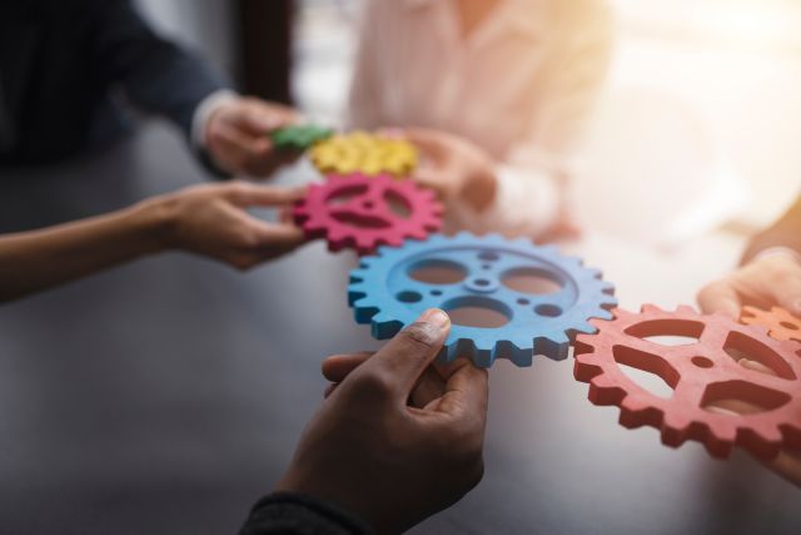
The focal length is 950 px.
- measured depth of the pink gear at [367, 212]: 662 millimetres
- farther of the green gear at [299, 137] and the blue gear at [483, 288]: the green gear
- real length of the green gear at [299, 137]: 53 millimetres
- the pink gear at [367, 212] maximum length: 104 millimetres
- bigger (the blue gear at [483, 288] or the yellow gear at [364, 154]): the blue gear
